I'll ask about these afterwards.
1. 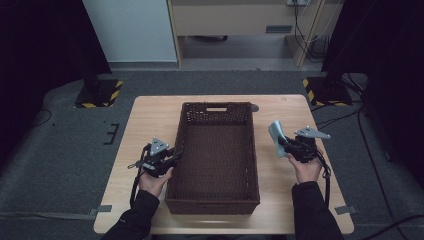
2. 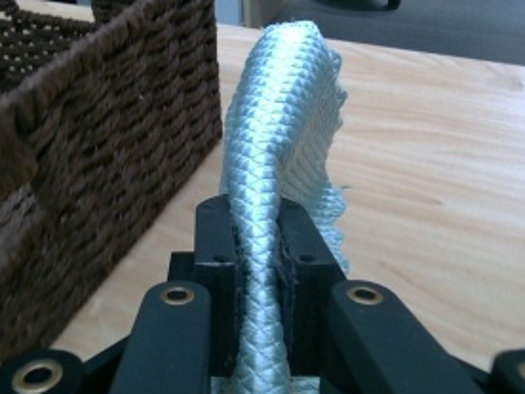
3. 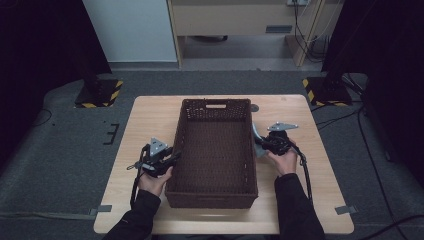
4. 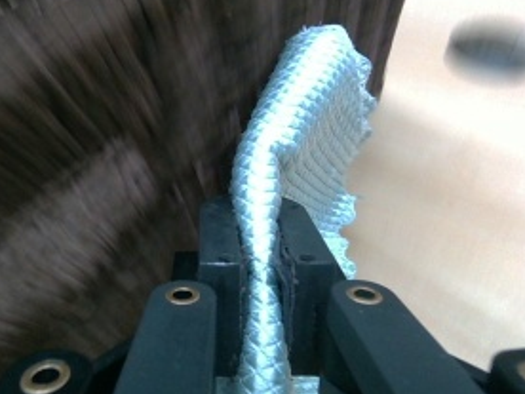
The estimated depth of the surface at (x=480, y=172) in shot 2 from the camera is 11.1 inches.
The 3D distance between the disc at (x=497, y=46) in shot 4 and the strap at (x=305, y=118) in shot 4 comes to 8.4 inches.
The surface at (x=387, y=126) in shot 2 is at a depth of 12.4 inches.
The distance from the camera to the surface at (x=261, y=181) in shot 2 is 3.8 inches.
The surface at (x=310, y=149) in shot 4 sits 4.9 inches from the camera.
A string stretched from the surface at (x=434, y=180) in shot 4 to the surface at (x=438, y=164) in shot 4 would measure 0.4 inches.
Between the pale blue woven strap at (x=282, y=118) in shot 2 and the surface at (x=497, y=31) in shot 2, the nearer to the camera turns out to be the pale blue woven strap at (x=282, y=118) in shot 2.
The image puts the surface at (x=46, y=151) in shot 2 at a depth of 5.9 inches.
